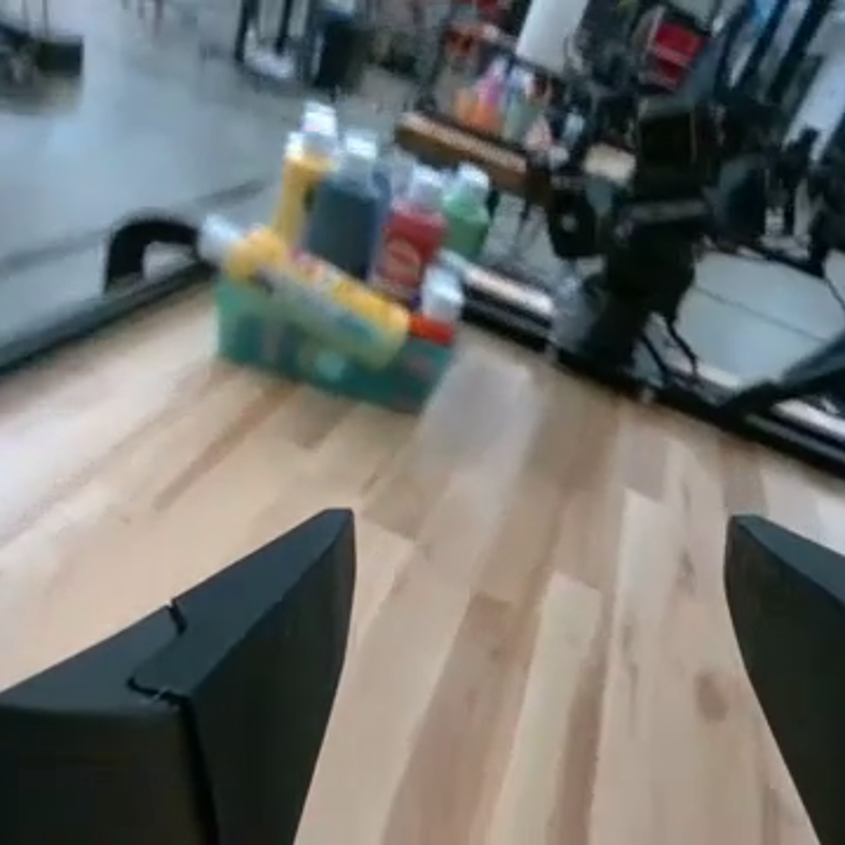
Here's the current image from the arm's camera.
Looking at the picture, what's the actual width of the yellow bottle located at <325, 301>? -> About 0.047 m across.
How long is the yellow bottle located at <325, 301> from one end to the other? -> I'd guess 0.166 m.
